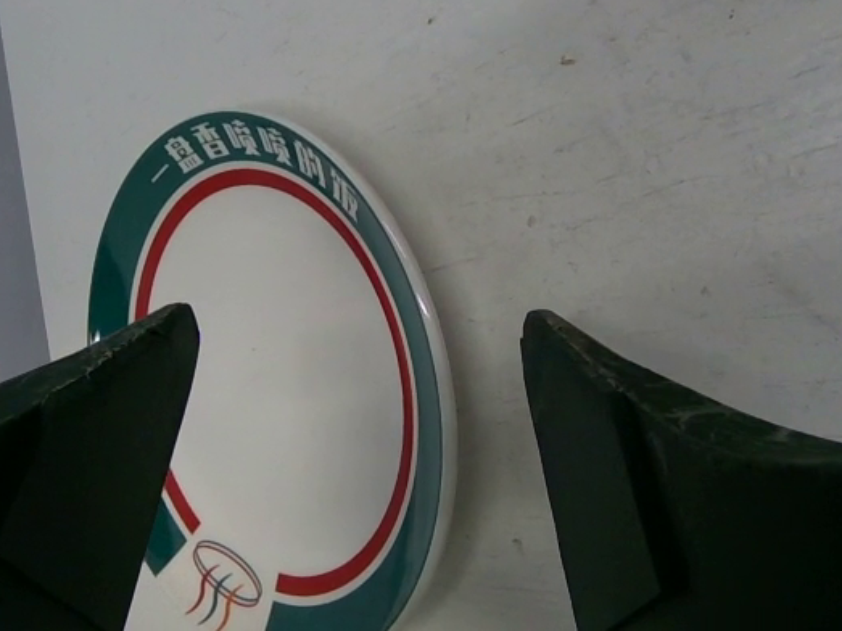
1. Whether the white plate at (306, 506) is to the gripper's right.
no
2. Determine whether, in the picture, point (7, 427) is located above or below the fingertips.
below
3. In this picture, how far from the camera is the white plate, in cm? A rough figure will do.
23 cm
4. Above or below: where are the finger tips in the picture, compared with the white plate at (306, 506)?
above
